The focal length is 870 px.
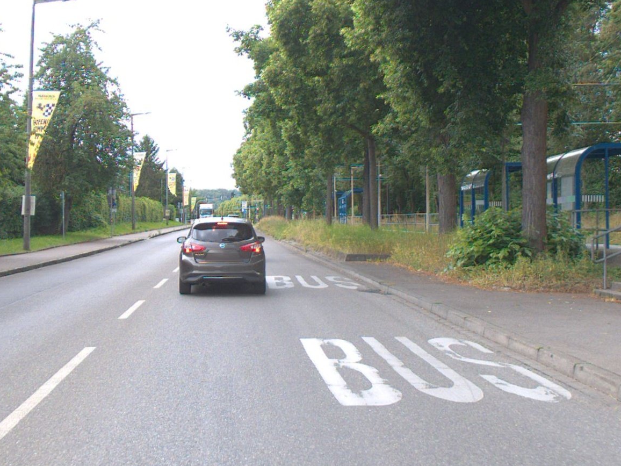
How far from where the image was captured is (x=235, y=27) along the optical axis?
101 feet

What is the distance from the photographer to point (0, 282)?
850 inches

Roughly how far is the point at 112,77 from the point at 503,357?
163 feet

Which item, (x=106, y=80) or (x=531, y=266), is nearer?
(x=531, y=266)

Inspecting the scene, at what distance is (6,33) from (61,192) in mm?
22079

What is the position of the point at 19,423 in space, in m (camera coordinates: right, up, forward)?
(-2.21, -1.38, 6.46)

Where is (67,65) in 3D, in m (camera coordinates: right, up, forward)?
(-15.79, 10.39, 55.24)

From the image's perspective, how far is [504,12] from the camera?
21.8 metres

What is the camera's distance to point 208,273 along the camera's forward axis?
16.6 meters

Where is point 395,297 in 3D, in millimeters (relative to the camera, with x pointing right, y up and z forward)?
(1649, -1199, 17157)

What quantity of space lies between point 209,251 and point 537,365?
27.5 feet

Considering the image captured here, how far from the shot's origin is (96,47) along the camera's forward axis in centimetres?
5804

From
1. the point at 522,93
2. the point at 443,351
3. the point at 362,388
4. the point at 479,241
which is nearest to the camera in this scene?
the point at 362,388

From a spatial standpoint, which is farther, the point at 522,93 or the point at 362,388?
the point at 522,93

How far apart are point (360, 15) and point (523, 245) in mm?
6069

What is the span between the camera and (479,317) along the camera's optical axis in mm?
12556

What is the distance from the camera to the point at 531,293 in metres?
16.4

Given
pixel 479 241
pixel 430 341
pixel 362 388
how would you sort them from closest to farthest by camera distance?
pixel 362 388
pixel 430 341
pixel 479 241

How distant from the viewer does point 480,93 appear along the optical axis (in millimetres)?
19793

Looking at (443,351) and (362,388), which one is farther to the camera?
(443,351)

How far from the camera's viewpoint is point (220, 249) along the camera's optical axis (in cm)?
1668

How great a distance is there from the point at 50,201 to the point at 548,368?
50270 mm

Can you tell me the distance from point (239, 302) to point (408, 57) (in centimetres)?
658
